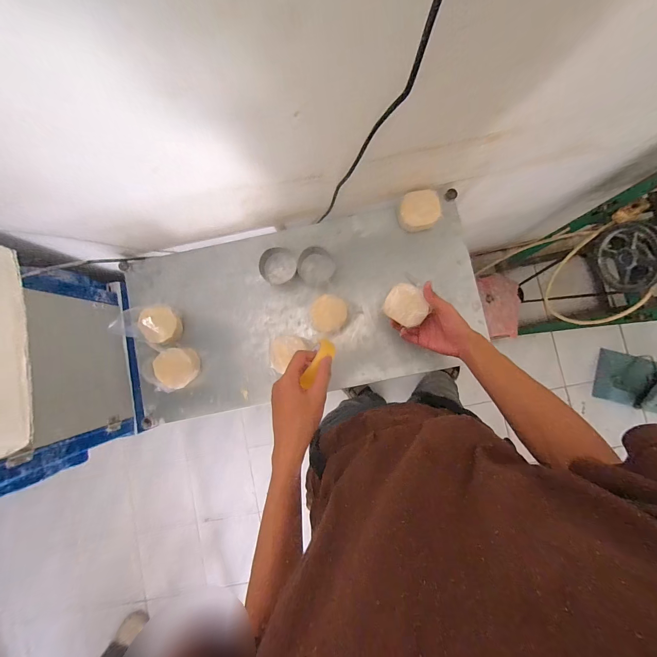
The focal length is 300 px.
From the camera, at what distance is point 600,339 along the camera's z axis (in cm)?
134.7

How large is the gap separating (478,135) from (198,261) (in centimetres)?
66.2

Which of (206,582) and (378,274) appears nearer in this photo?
(378,274)

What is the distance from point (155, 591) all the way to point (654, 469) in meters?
2.040

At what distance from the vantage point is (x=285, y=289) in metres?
0.700

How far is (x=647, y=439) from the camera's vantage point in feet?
0.892

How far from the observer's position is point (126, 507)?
4.877ft

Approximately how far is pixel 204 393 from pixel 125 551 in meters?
1.601

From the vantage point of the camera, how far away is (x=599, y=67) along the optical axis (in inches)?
22.86

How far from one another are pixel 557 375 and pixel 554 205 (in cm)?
82.3

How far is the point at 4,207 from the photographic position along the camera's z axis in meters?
0.473

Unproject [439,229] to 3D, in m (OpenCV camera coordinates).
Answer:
(0.252, -0.224, 0.678)

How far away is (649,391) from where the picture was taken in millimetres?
1262

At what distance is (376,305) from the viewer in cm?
68.4

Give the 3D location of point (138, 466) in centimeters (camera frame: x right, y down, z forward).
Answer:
(-92.7, 67.1, 145.9)

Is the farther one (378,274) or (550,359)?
(550,359)

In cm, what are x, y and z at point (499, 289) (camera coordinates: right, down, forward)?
(68.0, -15.6, 118.9)

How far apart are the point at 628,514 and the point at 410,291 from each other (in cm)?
39.4

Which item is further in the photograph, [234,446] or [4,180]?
[234,446]

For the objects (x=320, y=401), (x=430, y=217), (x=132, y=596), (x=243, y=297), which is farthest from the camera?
(x=132, y=596)

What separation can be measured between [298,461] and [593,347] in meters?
1.575

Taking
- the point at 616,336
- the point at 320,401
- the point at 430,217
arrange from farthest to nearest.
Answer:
the point at 616,336, the point at 430,217, the point at 320,401

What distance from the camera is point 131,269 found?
700mm
